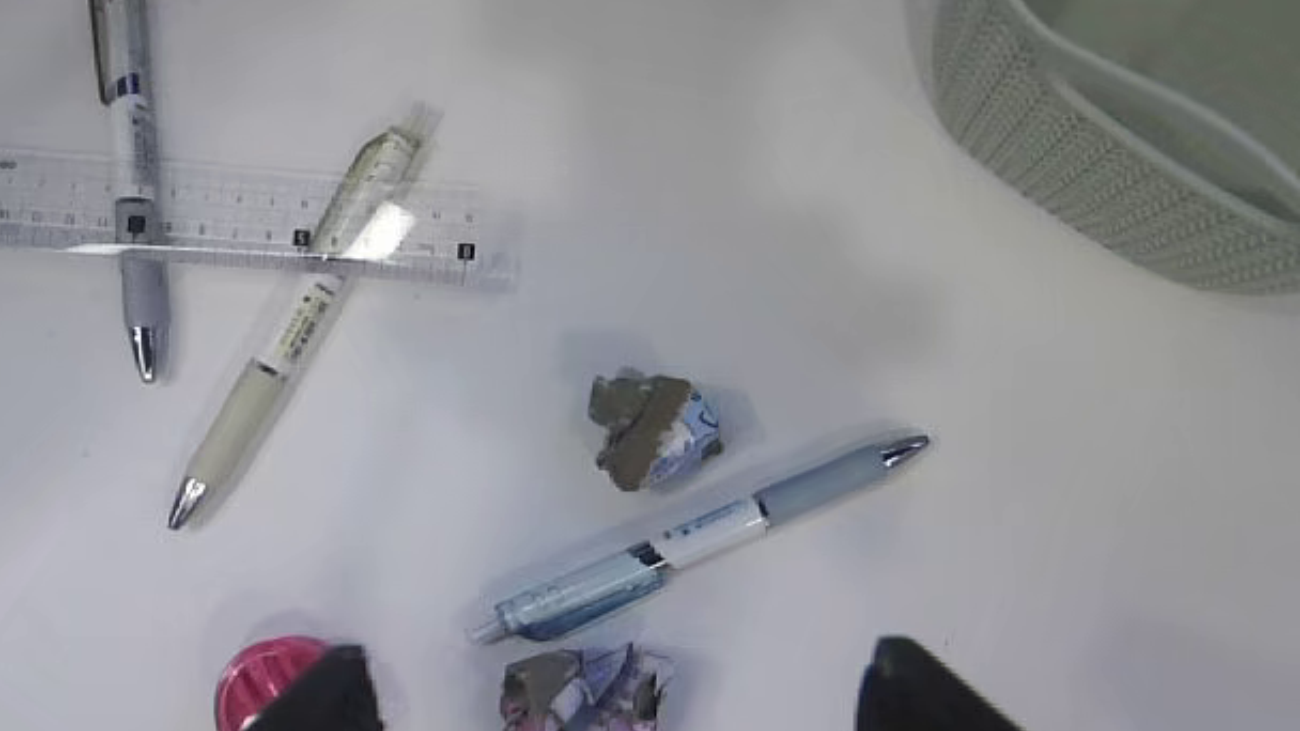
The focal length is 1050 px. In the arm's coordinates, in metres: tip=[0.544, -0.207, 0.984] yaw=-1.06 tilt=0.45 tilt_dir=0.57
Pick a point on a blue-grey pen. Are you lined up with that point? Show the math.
Blue-grey pen: at (576, 599)
Spot straight below the gripper: (615, 550)
Offset right in the picture ≈ -0.012 m
Offset up in the picture ≈ -0.014 m
Picture right, in the arm's axes = (cos(yaw), sin(yaw)) = (cos(-1.06), sin(-1.06)) = (0.489, -0.872)
Picture up, in the arm's axes = (-sin(yaw), cos(yaw)) = (0.872, 0.489)
Move = offset right * picture right + offset up * picture up = -0.012 * (0.489, -0.872) + (-0.014) * (0.872, 0.489) = (-0.018, 0.004) m
Goal = tip + move = (0.544, -0.207) + (-0.018, 0.004) = (0.526, -0.203) m
Distance to move = sqrt((-0.018)^2 + 0.004^2) = 0.018 m
Lined up (within 0.02 m)? 0.018 < 0.02, so yes
